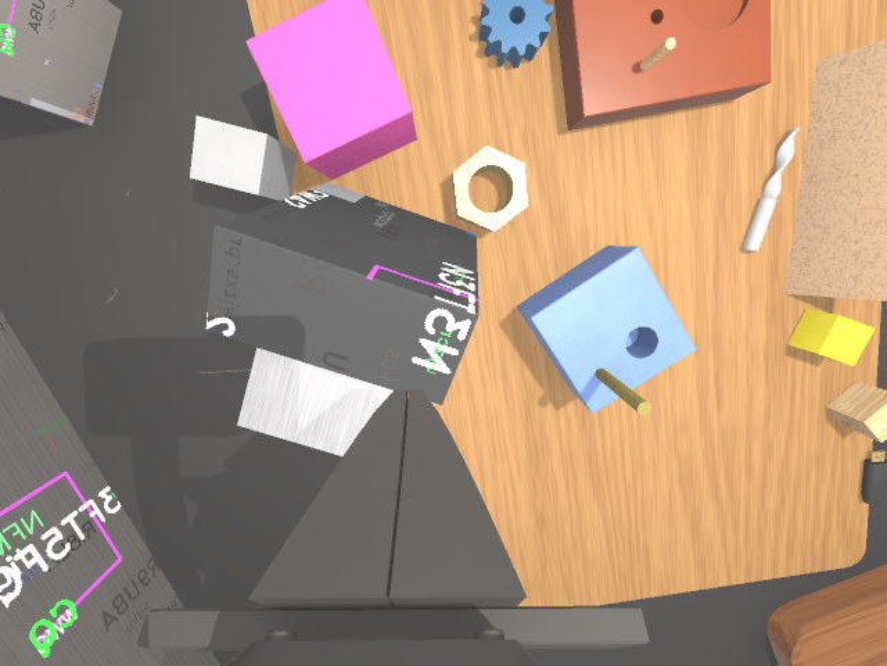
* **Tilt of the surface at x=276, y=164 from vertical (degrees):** 0 deg
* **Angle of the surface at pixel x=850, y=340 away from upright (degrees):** 90 deg
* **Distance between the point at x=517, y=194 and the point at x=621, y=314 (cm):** 8.4 cm
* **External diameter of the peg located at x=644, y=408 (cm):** 0.6 cm
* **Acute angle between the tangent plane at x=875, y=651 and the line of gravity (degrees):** 90 deg
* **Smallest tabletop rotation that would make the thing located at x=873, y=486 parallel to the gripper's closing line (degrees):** 83 deg
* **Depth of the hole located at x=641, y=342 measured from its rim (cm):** 2.3 cm
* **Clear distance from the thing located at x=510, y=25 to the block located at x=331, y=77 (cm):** 5.2 cm
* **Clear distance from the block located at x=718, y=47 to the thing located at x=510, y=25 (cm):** 0.7 cm
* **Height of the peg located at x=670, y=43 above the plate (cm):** 2.3 cm
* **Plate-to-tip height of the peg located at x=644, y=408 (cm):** 4.9 cm
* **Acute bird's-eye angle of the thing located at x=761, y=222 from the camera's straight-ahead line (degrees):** 17 deg
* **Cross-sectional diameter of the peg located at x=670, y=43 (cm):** 0.5 cm
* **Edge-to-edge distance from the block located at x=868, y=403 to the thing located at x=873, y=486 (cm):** 2.7 cm
